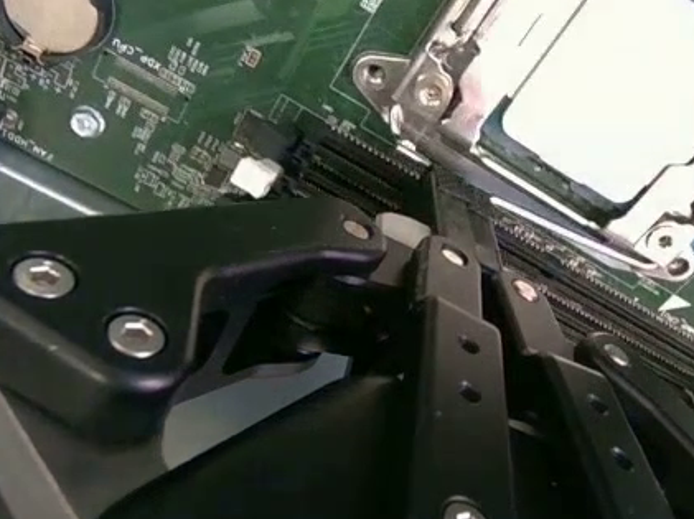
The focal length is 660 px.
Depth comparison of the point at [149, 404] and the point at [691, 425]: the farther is the point at [691, 425].
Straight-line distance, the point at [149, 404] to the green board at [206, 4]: 103 mm.
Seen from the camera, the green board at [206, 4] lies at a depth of 145 mm.
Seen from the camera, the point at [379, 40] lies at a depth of 146 mm.
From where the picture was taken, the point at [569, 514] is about 80 mm away.
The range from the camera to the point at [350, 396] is 87 mm.
